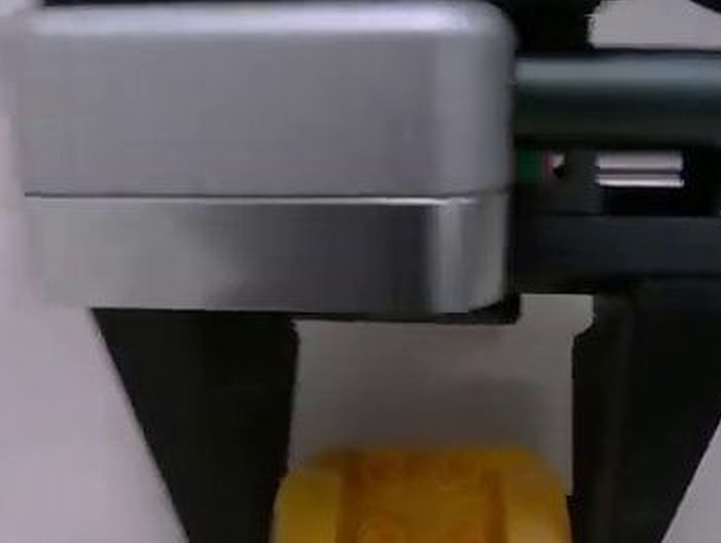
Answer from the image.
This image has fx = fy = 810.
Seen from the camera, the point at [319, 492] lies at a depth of 0.150 metres.
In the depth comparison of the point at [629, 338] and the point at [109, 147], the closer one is the point at [109, 147].
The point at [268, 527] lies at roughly 0.151 metres from the camera.
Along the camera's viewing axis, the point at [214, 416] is 0.128 metres out.
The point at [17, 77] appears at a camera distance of 0.096 metres.
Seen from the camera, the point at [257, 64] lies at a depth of 0.091 metres.
